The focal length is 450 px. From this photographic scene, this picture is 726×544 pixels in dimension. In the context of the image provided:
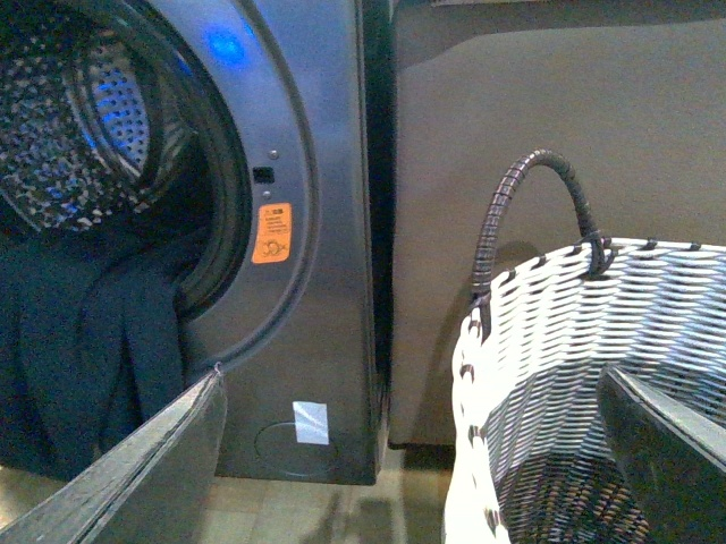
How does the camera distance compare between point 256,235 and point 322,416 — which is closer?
point 256,235

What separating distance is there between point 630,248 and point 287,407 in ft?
1.20

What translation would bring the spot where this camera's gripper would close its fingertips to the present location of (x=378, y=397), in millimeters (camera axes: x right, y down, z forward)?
(8, 106, 386)

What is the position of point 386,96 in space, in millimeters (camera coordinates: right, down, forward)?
(18, -141, 351)

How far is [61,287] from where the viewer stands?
47.4 cm

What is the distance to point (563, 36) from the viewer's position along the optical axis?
0.31 metres

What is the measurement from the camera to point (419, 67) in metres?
0.33

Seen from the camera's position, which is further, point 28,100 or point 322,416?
point 28,100

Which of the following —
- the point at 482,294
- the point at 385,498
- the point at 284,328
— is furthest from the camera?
the point at 385,498

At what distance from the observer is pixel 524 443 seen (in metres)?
0.40

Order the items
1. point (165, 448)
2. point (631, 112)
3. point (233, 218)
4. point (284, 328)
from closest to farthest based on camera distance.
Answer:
point (165, 448) < point (631, 112) < point (233, 218) < point (284, 328)

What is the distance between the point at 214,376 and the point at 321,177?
281 millimetres

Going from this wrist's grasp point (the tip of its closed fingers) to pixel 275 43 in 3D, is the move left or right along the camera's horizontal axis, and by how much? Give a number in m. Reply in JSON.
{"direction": "left", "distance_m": 0.069}

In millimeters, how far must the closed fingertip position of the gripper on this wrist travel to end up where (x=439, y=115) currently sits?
291

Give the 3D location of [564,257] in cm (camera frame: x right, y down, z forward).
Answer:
(14.3, -1.4, 32.1)

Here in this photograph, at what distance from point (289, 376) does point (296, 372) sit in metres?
0.01

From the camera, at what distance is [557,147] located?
34.6cm

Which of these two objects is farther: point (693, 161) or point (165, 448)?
point (693, 161)

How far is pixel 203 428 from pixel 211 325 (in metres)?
0.39

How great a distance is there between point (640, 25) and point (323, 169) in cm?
23.9

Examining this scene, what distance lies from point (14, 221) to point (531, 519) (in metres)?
0.79

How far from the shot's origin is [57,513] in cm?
6.0

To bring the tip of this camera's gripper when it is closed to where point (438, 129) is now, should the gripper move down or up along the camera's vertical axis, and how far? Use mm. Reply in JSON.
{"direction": "up", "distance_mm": 138}

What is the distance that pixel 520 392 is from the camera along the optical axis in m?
0.36

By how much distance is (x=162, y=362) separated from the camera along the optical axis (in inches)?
18.37

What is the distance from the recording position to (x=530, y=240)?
0.39 m

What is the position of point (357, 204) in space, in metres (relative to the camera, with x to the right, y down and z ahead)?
(-0.005, -0.059, 0.366)
